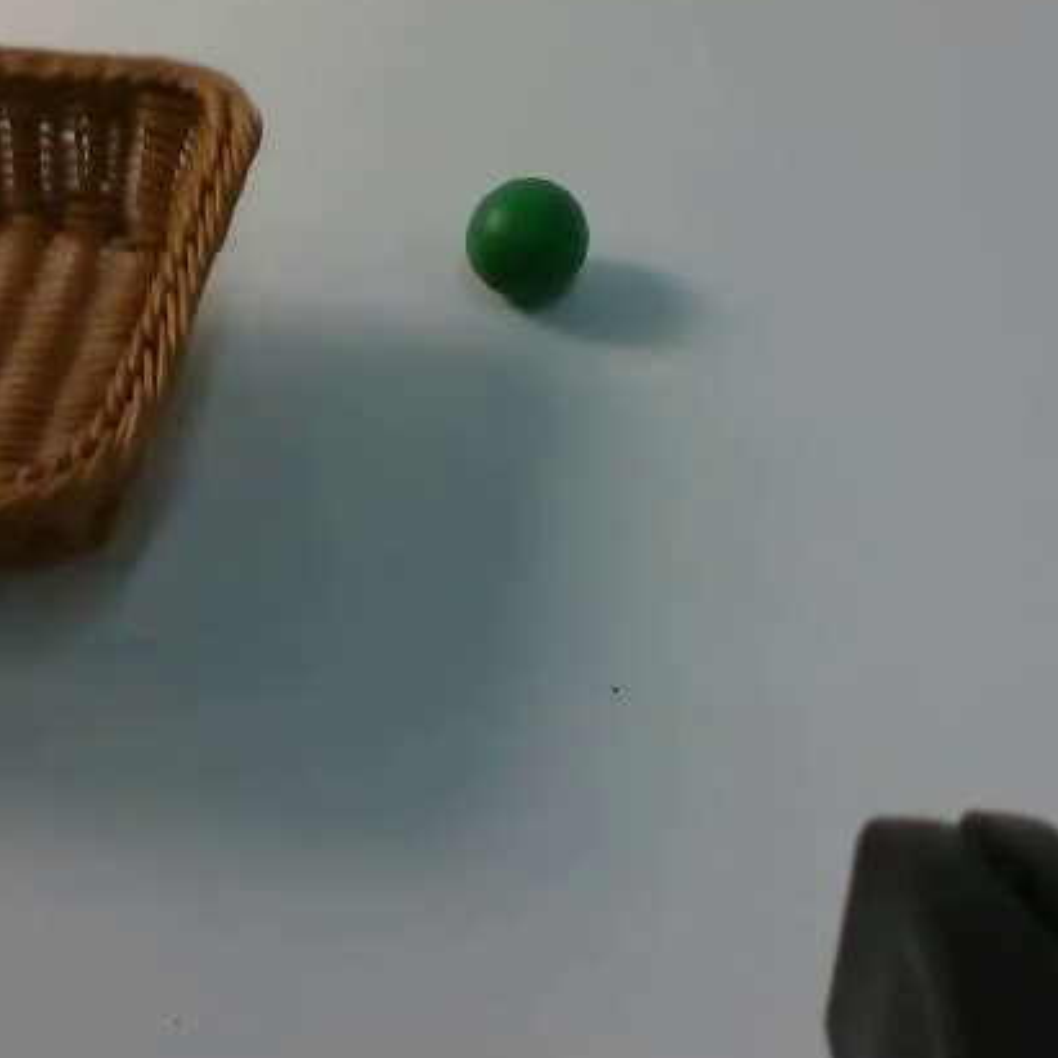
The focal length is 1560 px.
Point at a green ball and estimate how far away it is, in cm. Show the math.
Location: (526, 232)
Edge pixels: (485, 282), (571, 196)
Apparent size = √((571 − 485)² + (282 − 196)²) = 122 px
Physical size ≈ 4.2 cm
Distance from the camera = focal length × physical size / apparent size = 1560 × 4.2 / 122 = 53.7 cm
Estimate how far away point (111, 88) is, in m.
0.54
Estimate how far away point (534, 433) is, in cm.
52.8
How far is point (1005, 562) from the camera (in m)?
0.48
